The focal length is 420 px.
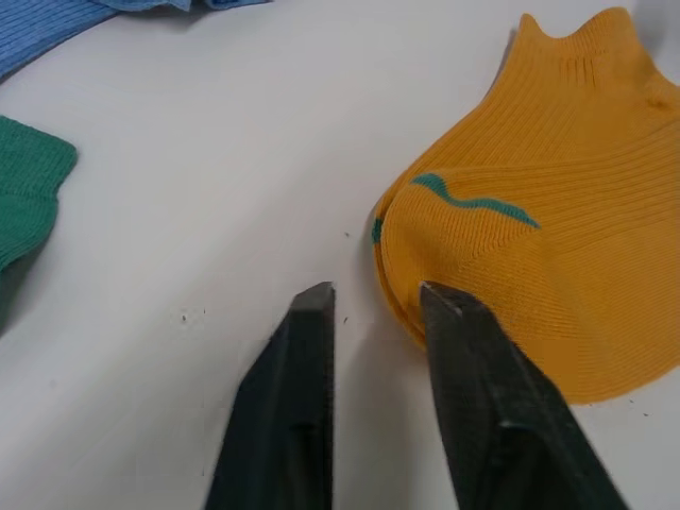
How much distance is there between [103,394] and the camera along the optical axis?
0.323ft

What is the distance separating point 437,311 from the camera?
0.086m

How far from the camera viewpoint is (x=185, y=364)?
105 millimetres

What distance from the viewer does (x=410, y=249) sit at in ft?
0.353

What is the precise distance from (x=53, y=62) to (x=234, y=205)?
9.2 centimetres

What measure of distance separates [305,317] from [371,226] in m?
0.061

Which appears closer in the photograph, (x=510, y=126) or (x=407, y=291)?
(x=407, y=291)

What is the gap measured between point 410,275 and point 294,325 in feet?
0.130

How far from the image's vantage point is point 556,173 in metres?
0.144

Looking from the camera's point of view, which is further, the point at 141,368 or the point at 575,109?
the point at 575,109

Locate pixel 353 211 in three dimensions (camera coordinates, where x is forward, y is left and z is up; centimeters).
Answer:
(13.5, -0.4, 1.3)

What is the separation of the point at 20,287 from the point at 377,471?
0.101 metres

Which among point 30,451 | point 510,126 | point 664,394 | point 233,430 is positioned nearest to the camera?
point 233,430

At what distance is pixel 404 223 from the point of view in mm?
111

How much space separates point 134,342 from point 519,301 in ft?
0.317

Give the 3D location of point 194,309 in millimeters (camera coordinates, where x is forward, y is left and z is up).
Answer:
(112, 39, -15)

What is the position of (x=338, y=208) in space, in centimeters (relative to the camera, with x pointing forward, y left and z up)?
(13.5, 0.1, 1.4)

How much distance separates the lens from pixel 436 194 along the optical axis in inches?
4.62

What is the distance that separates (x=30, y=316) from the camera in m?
0.104

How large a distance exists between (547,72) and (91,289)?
19.7cm

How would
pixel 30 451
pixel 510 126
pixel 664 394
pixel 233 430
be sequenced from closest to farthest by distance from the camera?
pixel 233 430 → pixel 30 451 → pixel 664 394 → pixel 510 126

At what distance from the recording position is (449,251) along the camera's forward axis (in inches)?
4.18
